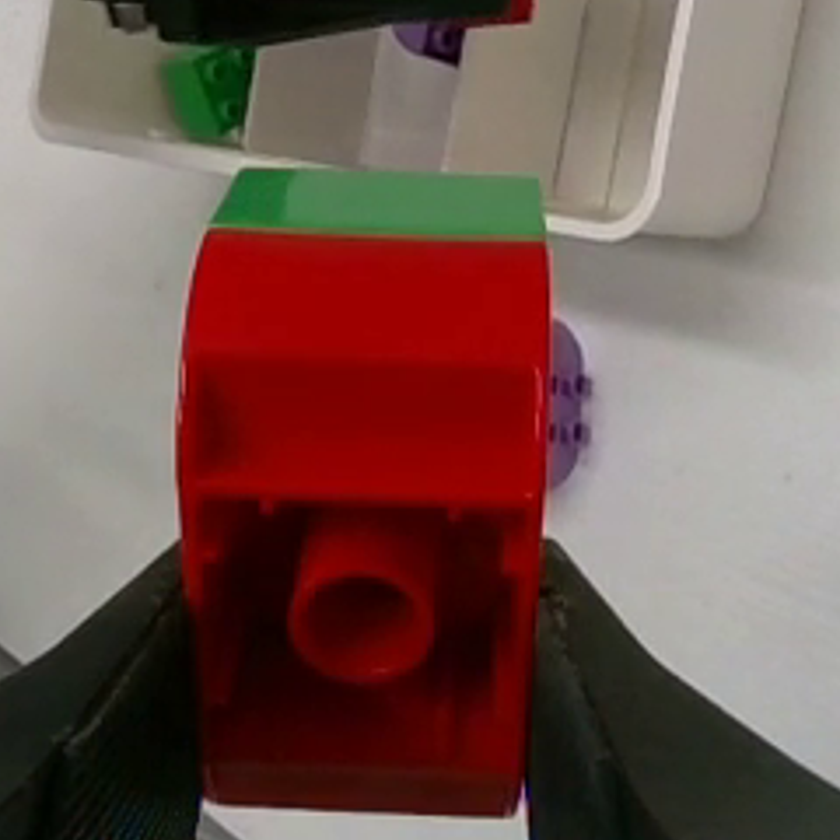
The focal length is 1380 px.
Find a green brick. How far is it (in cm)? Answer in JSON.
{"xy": [274, 201], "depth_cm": 13.6}
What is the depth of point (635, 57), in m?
0.457
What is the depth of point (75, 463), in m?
0.644
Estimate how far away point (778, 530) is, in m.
0.431
